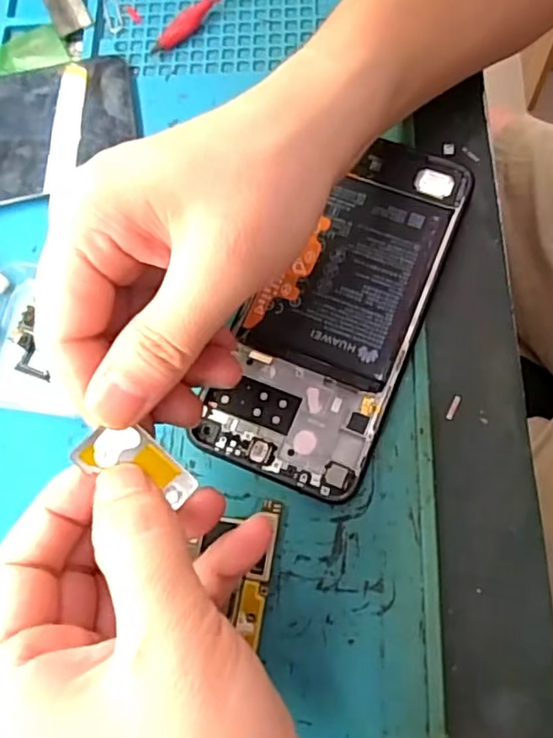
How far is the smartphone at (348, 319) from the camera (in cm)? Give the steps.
Edge pixels: (396, 143), (270, 479)
Actual size parallel to the image plane ≈ 15.5 cm
Size in pixels = √((396 − 270)² + (479 − 143)²) = 359 px
Focal length ≈ 610 px
Distance = focal length × actual size ÷ size in pixels = 610 × 15.5 ÷ 359 = 26.3 cm
